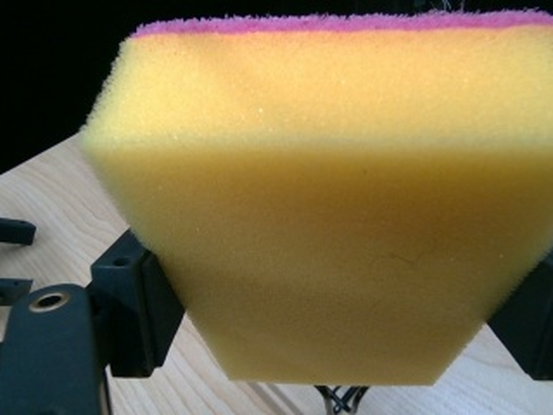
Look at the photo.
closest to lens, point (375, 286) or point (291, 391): point (375, 286)
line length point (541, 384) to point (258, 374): 19 centimeters
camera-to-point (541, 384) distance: 21 centimeters
